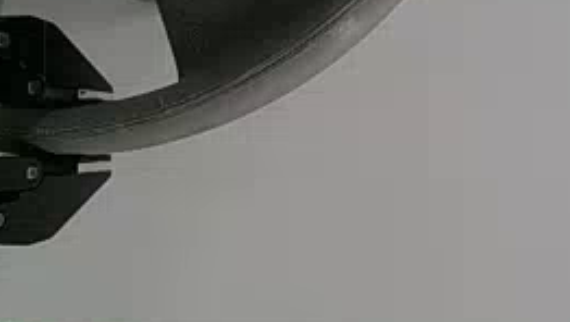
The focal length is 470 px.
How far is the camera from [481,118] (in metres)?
0.379

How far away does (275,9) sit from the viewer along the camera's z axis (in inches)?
5.38

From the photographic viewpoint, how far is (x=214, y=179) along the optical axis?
1.274 ft

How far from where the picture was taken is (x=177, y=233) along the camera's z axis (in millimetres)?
392

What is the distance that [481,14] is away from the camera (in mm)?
372

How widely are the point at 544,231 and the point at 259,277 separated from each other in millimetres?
239

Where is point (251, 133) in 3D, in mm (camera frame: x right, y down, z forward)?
(-27, -23, 385)

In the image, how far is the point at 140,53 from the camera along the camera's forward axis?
0.379m

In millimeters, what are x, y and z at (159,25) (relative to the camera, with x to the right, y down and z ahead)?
(-101, -110, 377)

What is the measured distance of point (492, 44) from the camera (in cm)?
37.4

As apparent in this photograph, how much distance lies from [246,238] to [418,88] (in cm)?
18.7

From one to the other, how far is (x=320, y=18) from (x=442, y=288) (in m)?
0.333

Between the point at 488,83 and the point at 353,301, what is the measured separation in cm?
21.1

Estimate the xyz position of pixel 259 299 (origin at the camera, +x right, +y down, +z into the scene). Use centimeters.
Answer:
(-2.0, 11.3, 39.5)

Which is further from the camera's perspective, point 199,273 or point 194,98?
point 199,273

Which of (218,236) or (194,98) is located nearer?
(194,98)

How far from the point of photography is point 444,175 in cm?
38.4

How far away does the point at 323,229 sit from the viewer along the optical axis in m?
0.390

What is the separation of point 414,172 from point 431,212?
0.117 ft

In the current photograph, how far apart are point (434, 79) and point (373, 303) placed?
19.2 cm
